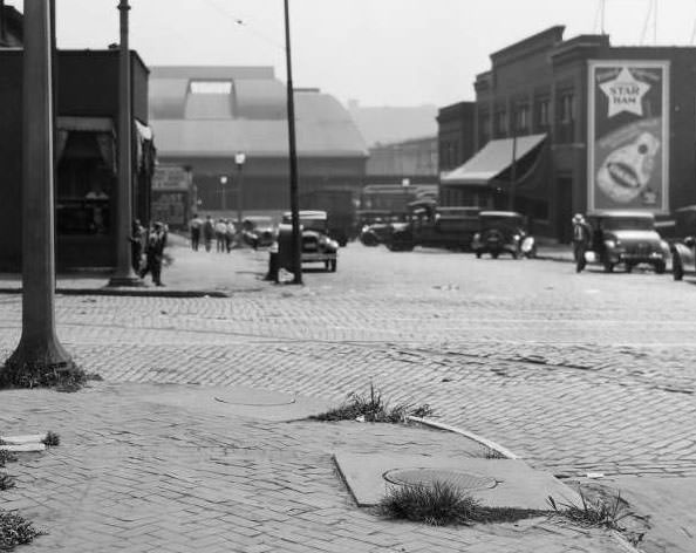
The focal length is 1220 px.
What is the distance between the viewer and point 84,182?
29.9 m

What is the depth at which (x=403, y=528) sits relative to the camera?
21.0ft

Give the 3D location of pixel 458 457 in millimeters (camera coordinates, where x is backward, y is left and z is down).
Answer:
(-8278, -740, 1215)

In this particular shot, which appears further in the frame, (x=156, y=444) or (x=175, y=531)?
(x=156, y=444)

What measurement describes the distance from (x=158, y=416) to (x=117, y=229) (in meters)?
17.9

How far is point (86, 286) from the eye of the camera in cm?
2514

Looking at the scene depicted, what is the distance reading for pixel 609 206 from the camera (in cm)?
6024

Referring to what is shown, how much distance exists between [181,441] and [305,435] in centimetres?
98

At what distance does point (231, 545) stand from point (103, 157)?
24.3 meters

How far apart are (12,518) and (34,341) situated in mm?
5090

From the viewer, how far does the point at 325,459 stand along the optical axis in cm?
815

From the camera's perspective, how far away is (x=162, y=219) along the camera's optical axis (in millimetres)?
65963

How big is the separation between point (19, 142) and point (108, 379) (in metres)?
17.9

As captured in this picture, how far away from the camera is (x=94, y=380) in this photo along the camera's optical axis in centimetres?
1142

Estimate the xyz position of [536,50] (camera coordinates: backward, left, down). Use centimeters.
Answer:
(-6894, -1051, -1264)

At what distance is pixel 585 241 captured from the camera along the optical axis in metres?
40.3

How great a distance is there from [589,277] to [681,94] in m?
28.0

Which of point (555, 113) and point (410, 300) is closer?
point (410, 300)

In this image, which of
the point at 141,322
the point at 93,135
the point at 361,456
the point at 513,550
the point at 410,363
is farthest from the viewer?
the point at 93,135

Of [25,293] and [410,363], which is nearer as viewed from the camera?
[25,293]

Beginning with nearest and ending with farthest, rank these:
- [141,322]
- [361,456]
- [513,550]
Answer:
1. [513,550]
2. [361,456]
3. [141,322]

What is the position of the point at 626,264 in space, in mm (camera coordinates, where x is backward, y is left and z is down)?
(-39360, -8813, -396)

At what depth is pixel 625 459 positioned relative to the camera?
28.8 ft
